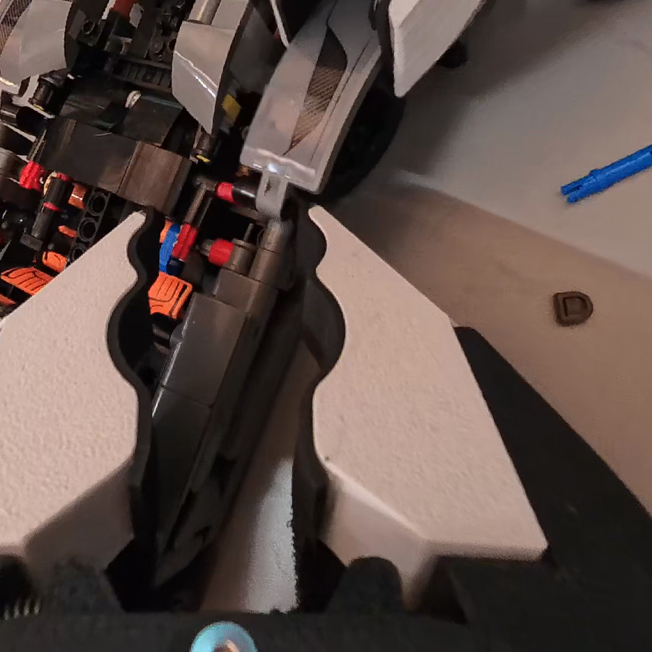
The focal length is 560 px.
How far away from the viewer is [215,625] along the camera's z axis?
54 millimetres

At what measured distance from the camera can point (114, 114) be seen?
0.476 ft

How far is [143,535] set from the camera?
0.442 ft

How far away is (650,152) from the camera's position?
150 mm

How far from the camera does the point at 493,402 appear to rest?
86 mm

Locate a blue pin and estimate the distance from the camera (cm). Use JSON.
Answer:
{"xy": [613, 170], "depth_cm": 15.1}

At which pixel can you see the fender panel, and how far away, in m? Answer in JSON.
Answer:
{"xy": [312, 101], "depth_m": 0.126}

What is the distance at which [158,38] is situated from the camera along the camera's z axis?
145 mm

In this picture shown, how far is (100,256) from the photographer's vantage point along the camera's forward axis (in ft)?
0.340

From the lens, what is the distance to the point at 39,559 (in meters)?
0.061
